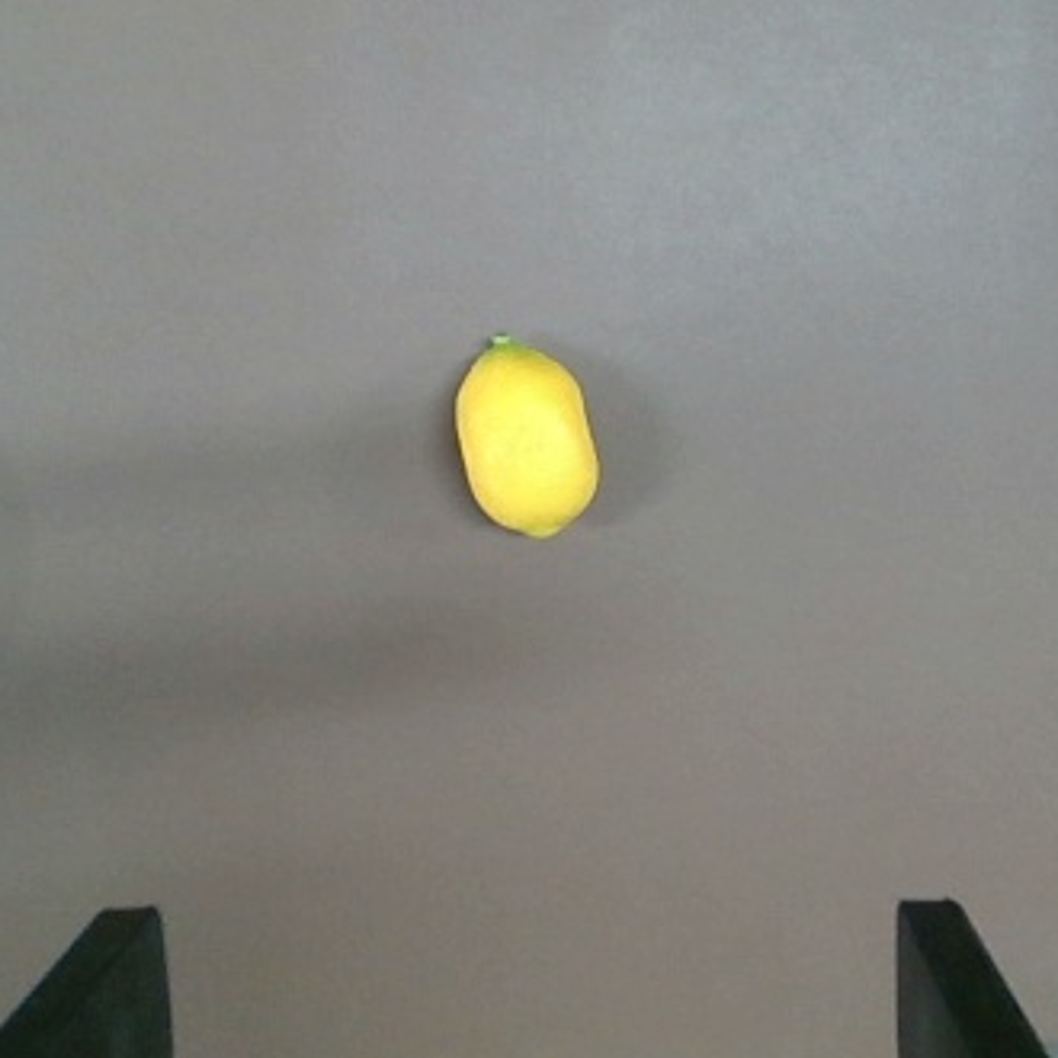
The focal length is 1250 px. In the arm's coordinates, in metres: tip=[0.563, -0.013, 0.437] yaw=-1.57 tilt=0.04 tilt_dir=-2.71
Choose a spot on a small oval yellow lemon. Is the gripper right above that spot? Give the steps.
Small oval yellow lemon: at (527, 447)
Going straight down, the gripper lands at: (571, 476)
Error right in the image ≈ -0.019 m
Error up in the image ≈ 0.014 m
Image right, in the arm's axes = (cos(yaw), sin(yaw)) = (cos(-1.57), sin(-1.57)) = (0.001, -1.000)
Image up, in the arm's axes = (-sin(yaw), cos(yaw)) = (1.000, 0.001)
Move = error right * image right + error up * image up = -0.019 * (0.001, -1.000) + 0.014 * (1.000, 0.001) = (0.014, 0.019) m
New position = tip + move = (0.563, -0.013) + (0.014, 0.019) = (0.577, 0.006) m
Length of the move = sqrt(0.014^2 + 0.019^2) = 0.024 m
Lined up (within 0.02 m)? 0.024 >= 0.02, so no
